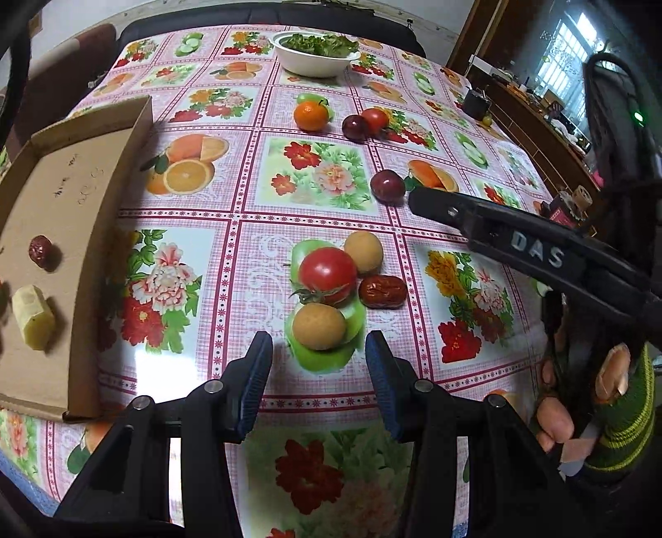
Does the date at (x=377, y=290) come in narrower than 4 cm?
Yep

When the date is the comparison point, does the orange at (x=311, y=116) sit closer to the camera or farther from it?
farther

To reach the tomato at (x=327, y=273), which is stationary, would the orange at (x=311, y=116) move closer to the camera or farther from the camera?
closer

